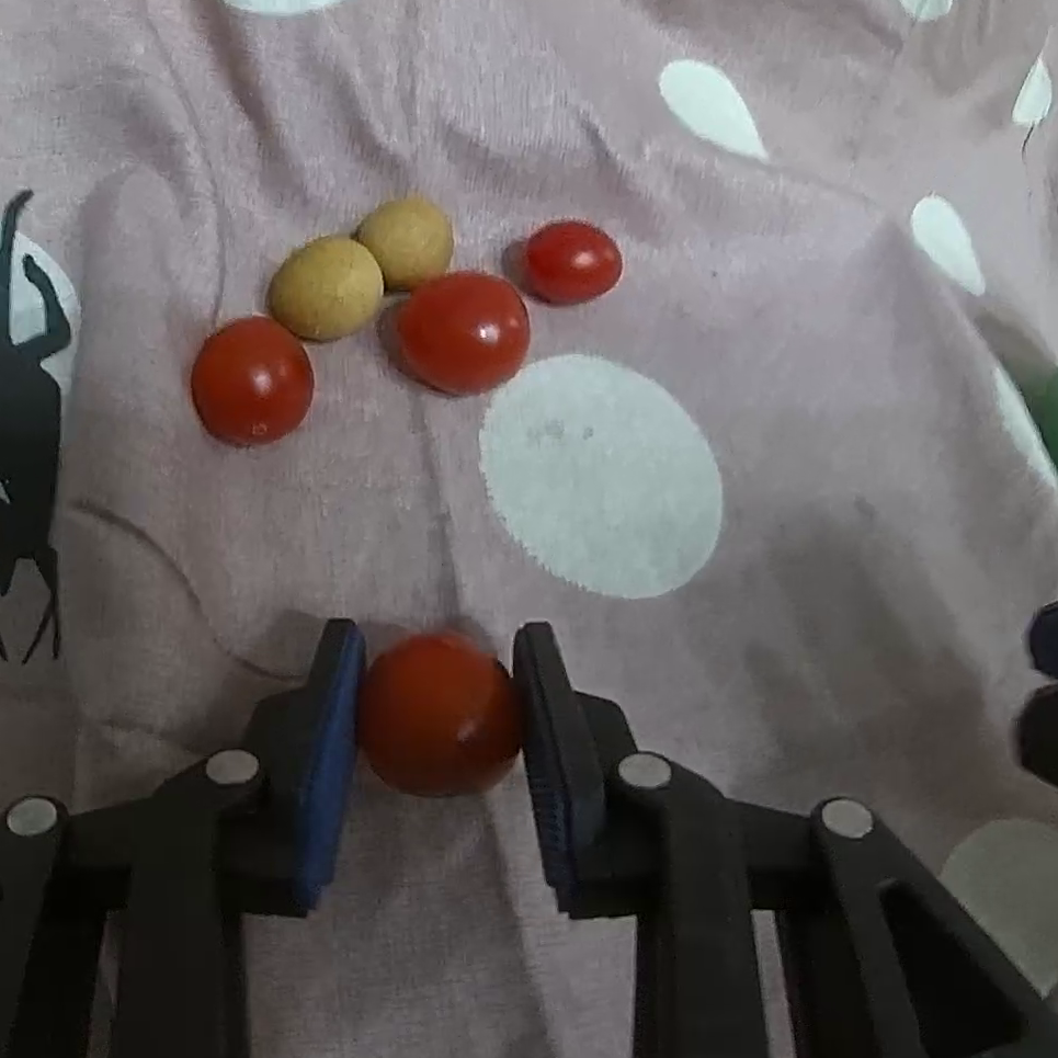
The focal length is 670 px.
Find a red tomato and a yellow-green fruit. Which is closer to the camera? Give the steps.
Red tomato: at (253, 383), depth ≈ 13.6 cm
Yellow-green fruit: at (326, 288), depth ≈ 15.7 cm
Compare the depths: 13.6 < 15.7
Closer to the camera: red tomato
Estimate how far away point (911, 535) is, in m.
0.181
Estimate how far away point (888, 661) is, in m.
0.157
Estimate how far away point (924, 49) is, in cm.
24.4
